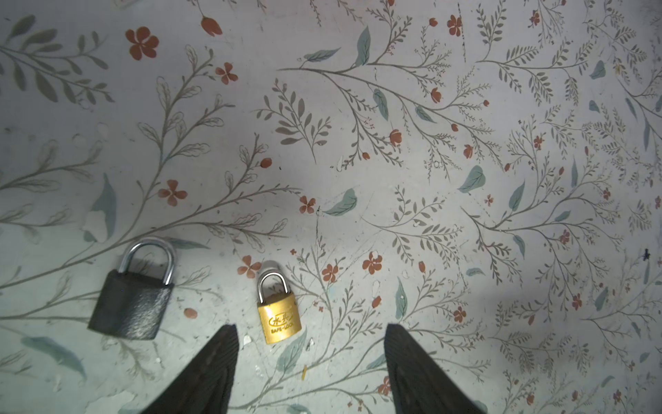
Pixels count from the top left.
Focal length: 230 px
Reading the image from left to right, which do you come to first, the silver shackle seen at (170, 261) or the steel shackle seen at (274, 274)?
the silver shackle

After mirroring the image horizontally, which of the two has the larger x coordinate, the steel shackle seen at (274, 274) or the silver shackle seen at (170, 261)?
the silver shackle

